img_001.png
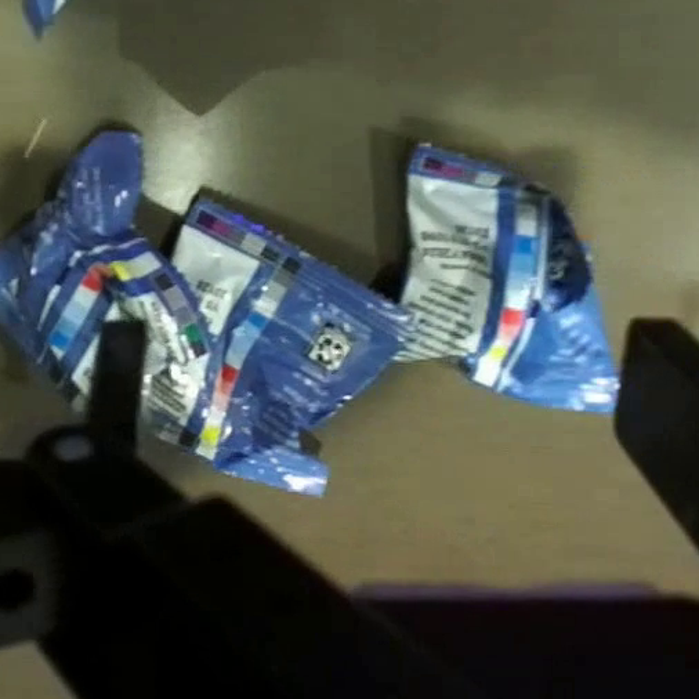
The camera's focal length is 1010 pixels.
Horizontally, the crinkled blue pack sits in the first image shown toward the right.
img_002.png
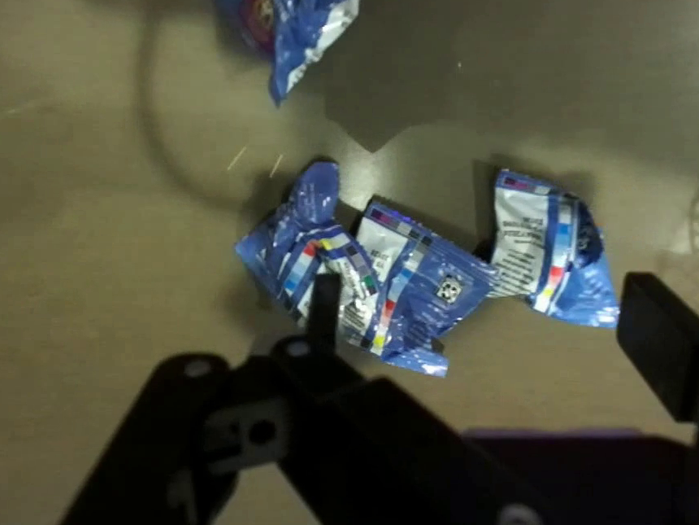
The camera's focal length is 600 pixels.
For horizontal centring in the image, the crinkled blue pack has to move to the left.
